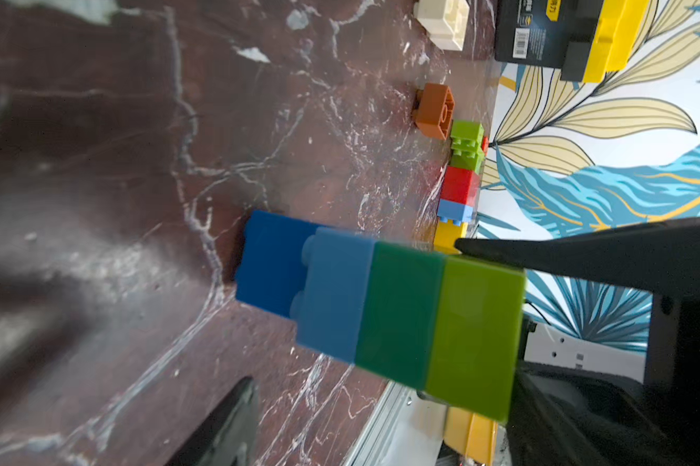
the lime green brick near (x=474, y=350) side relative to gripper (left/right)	right
